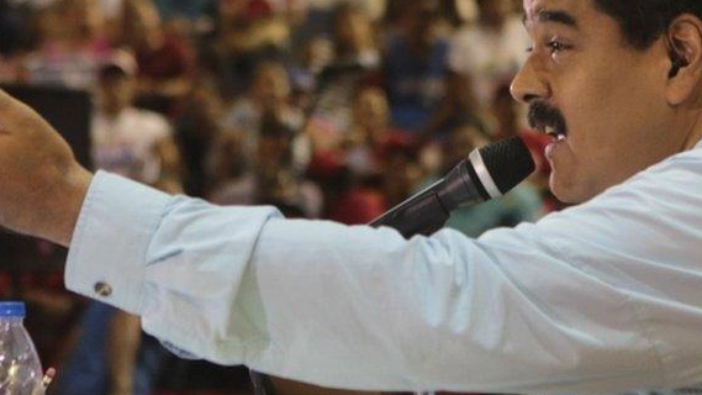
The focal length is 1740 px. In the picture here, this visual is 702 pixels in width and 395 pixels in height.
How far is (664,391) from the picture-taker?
172 cm

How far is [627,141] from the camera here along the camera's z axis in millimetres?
1878

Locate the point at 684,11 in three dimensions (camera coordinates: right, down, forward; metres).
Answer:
(0.35, -0.20, 1.83)

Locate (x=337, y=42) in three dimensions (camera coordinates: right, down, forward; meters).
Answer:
(-0.07, -0.79, 8.80)

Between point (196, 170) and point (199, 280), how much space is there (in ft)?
20.9

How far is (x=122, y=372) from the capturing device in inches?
251

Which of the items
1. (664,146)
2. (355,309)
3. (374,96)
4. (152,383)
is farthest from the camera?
(374,96)

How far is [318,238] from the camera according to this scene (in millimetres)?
1556

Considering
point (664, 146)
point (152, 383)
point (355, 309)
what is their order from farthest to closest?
point (152, 383)
point (664, 146)
point (355, 309)

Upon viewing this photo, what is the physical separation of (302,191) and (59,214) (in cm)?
541

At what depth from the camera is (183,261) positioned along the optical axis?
153cm

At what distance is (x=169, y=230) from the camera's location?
155 cm

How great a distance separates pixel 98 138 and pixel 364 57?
1.63m

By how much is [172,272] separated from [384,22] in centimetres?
757

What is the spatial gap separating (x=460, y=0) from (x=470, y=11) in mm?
79

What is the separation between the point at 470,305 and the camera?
5.04 ft

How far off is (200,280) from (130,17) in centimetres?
750

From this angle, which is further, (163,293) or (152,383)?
(152,383)

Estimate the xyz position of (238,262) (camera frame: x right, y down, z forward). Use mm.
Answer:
(-99, 57, 1529)

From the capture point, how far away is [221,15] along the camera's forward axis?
915 centimetres

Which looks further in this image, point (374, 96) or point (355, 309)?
point (374, 96)

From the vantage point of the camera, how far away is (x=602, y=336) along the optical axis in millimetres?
1565

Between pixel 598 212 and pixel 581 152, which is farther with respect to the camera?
pixel 581 152
